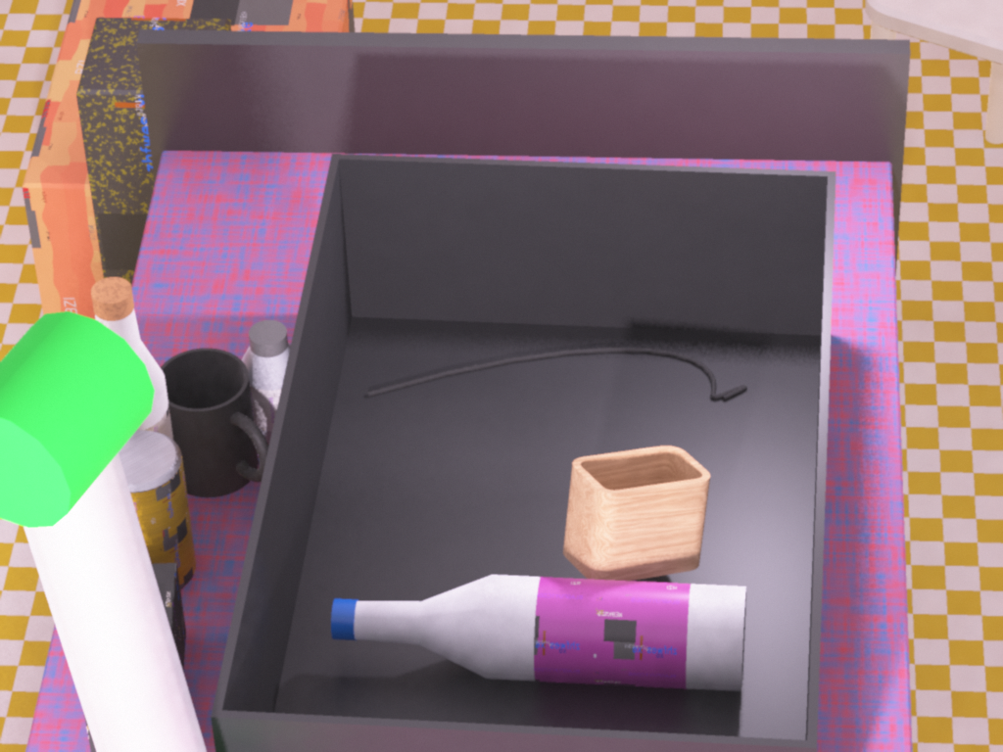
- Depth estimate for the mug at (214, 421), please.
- 8 feet
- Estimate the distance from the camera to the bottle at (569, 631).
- 8 feet
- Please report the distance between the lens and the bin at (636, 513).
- 8 feet
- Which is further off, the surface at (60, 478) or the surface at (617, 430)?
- the surface at (617, 430)
